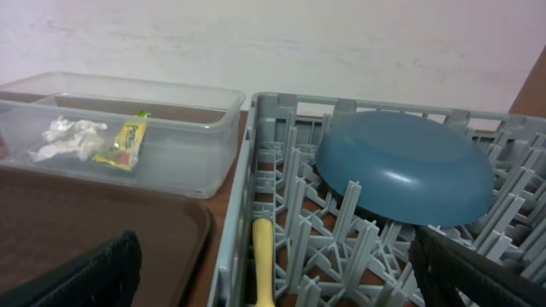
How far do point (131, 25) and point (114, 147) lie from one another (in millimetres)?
312

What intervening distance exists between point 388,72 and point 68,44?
651 millimetres

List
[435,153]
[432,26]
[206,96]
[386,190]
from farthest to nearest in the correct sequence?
1. [432,26]
2. [206,96]
3. [435,153]
4. [386,190]

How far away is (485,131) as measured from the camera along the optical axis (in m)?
0.479

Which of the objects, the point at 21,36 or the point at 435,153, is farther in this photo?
the point at 21,36

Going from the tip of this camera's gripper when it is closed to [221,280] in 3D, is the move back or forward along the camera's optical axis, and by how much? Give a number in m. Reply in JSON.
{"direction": "forward", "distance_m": 0.069}

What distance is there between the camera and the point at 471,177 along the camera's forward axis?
0.889 ft

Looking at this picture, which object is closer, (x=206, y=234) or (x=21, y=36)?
(x=206, y=234)

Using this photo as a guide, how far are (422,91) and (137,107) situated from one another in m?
0.564

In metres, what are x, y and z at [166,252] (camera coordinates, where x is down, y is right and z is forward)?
(0.104, -0.107, 0.283)

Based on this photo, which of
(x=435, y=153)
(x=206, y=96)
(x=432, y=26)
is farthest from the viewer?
(x=432, y=26)

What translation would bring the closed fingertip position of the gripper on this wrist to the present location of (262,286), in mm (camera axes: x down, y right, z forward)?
(81, -7, 142)

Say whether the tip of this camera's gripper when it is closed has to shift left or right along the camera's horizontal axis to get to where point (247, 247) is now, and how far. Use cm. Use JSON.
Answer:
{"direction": "left", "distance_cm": 2.3}

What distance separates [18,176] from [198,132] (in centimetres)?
26.2

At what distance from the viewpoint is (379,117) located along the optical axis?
1.222 ft

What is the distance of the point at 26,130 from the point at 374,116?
0.453 m

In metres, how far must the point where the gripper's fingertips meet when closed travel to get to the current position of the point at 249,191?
0.193

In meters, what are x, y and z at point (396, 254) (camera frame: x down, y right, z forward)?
(0.109, 0.134, 0.294)

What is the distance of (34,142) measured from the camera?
357mm

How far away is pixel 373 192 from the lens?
0.903 feet

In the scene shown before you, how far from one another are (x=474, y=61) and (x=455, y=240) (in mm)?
432

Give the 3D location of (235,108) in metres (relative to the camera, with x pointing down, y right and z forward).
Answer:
(-0.055, -0.045, 0.353)

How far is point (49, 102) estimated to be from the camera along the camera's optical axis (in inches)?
15.91

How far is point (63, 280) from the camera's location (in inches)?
2.45

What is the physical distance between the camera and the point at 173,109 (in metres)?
0.435

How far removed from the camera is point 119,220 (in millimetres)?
315

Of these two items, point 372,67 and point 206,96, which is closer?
point 206,96
